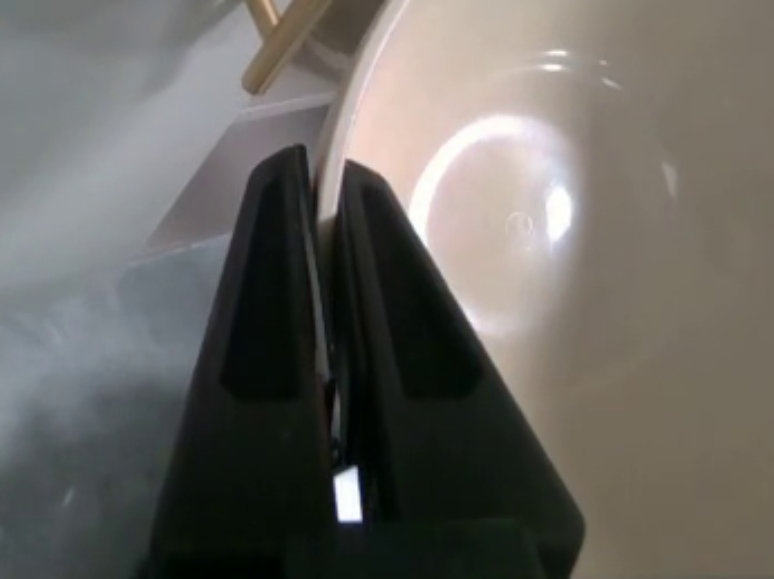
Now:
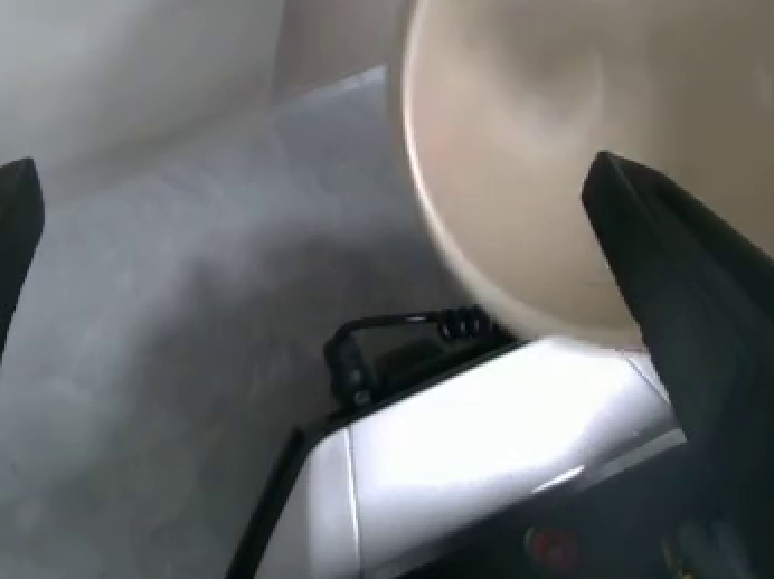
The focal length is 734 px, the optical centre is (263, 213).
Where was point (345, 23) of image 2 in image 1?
[188, 196]
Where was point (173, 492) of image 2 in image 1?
out of view
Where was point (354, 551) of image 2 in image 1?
out of view
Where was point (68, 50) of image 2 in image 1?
[28, 218]
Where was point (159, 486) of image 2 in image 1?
out of view
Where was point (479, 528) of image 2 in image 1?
out of view
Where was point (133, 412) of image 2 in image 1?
out of view
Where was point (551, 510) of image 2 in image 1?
out of view
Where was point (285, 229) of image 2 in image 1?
[117, 374]
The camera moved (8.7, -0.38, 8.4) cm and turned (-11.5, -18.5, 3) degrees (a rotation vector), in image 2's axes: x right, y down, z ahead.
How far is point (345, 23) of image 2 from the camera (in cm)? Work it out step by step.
Same point in image 1: (188, 196)
Lens distortion: small
Corrected for the turn = (188, 196) rotated by (11.5, 18.5, -3) degrees = (425, 41)
Shift in x = 425 - 345 = 80 px
Pixels from centre = 425 - 263 = 162 px
Depth = (focal length × move right - pixels from centre × move ahead) / shift = (734 × 8.7 - 162 × 8.4) / 80 = (6385.8 - 1360.8) / 80 = 5025 / 80 = 62.8 cm
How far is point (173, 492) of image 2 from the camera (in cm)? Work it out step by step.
Same point in image 1: out of view, so can't triangulate
Depth by eye ≈ 67.8 cm
